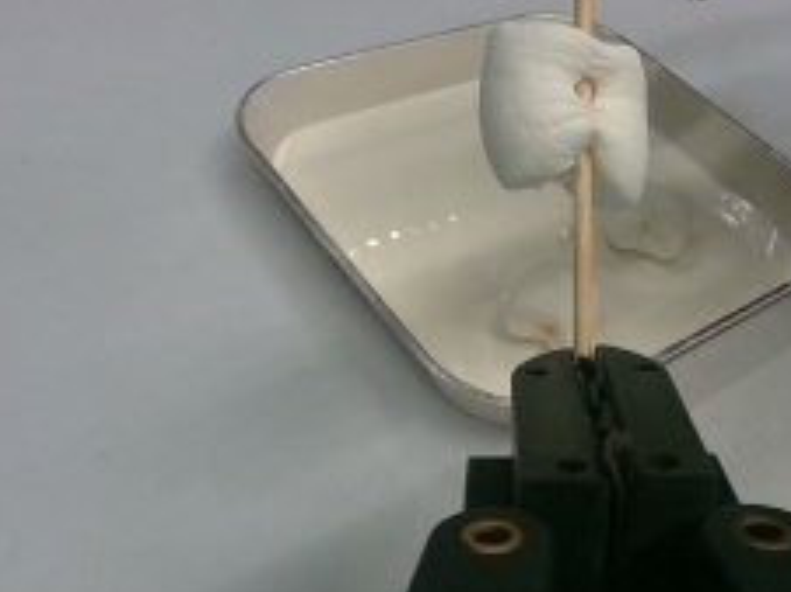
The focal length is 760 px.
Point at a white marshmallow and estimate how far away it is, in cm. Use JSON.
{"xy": [544, 124], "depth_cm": 13.1}
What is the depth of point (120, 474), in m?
0.17
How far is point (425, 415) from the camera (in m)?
0.19
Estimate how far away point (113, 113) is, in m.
0.24
